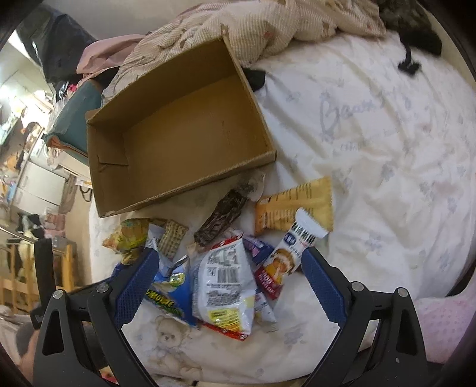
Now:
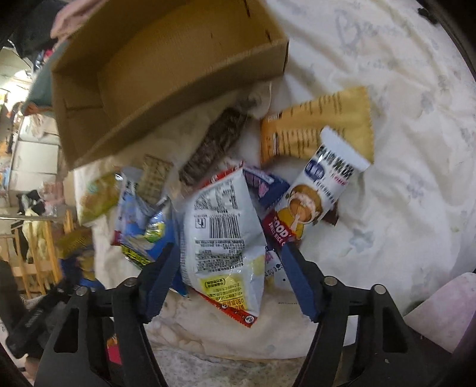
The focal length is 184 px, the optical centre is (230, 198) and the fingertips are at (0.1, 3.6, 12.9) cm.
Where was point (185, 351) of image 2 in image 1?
[185, 379]
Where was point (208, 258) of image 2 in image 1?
[215, 296]
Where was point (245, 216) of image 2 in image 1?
[242, 268]
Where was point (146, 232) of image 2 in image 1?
[170, 280]
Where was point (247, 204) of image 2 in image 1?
[244, 261]
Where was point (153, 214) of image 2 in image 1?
[174, 266]
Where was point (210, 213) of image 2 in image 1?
[218, 266]
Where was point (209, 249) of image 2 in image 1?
[217, 290]
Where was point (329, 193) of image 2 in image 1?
[298, 254]
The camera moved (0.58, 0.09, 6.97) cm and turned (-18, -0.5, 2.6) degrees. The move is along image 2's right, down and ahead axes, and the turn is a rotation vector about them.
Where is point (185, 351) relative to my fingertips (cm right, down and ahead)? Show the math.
Same point in image 1: (185, 379)
Lens distortion: too large to triangulate
Estimated depth ~ 18.9 cm
Right of the camera ~ -6.4 cm
Down from the camera ~ 22.0 cm
From the fingertips = (right, down, depth) - fingertips = (-6.4, 22.0, 18.9) - (0.1, 3.6, 12.9) = (-6.5, 18.4, 6.0) cm
Between the fingers? no
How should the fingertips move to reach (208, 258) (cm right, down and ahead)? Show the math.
Same point in image 1: (215, 296)
Lens distortion: too large to triangulate
Estimated depth ~ 13.4 cm
Right of the camera ~ -1.7 cm
Down from the camera ~ 4.6 cm
From the fingertips = (right, down, depth) - fingertips = (-1.7, 4.6, 13.4) - (0.1, 3.6, 12.9) = (-1.8, 1.0, 0.5) cm
Between the fingers? maybe
